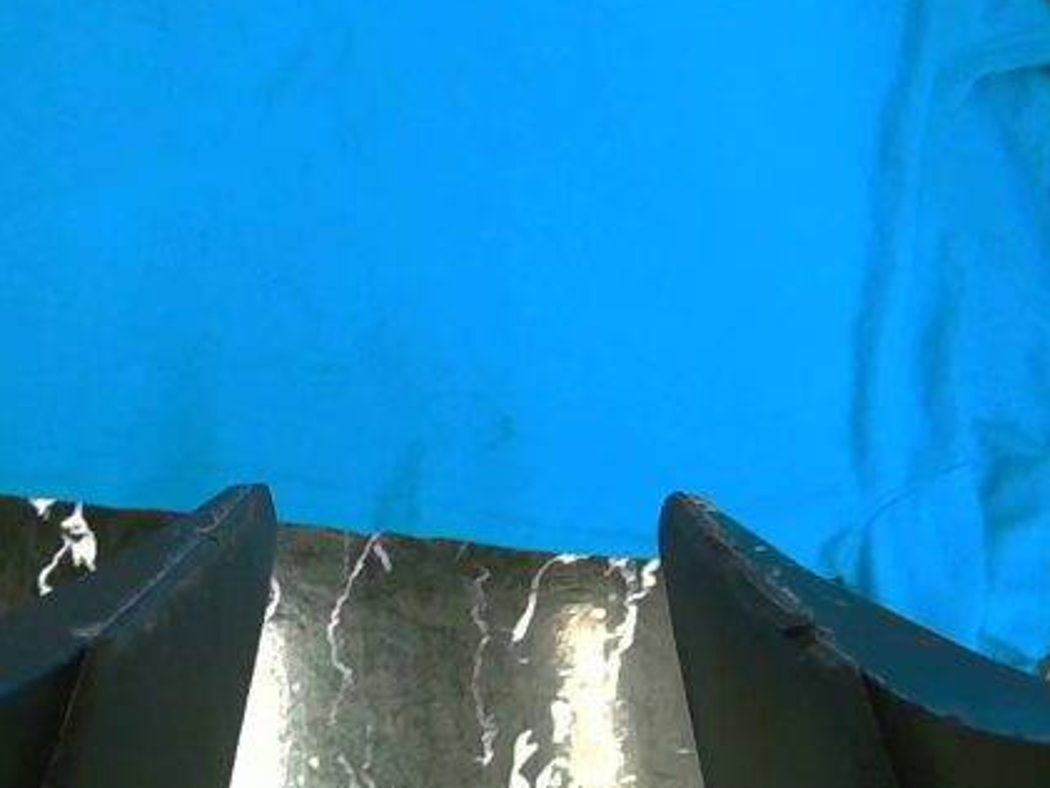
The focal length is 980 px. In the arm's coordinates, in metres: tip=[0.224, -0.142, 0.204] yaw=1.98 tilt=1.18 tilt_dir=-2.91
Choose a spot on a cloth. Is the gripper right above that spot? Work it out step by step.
Cloth: at (485, 168)
Where the gripper would land: (237, 601)
Error right in the picture ≈ 0.084 m
Error up in the picture ≈ 0.177 m
Picture right, in the arm's axes = (cos(yaw), sin(yaw)) = (cos(1.98), sin(1.98)) = (-0.398, 0.917)
Picture up, in the arm's axes = (-sin(yaw), cos(yaw)) = (-0.917, -0.398)
Move = error right × picture right + error up × picture up = 0.084 × (-0.398, 0.917) + 0.177 × (-0.917, -0.398) = (-0.196, 0.007) m
Goal = tip + move = (0.224, -0.142) + (-0.196, 0.007) = (0.028, -0.135) m
Length of the move = √((-0.196)² + 0.007²) = 0.196 m
Lined up (within 0.02 m)? 0.196 ≥ 0.02, so no
